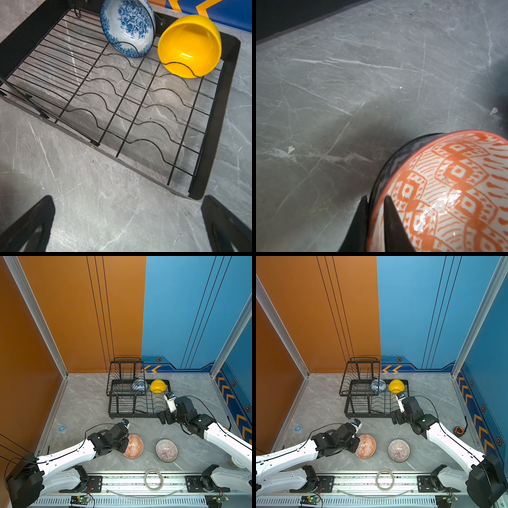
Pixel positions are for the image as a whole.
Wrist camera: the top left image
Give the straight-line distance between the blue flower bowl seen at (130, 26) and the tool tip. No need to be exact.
0.34 m
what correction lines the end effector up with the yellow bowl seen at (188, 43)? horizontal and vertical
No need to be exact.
right: 0.12 m / up: 0.08 m
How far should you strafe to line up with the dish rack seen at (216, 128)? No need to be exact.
right: 0.13 m
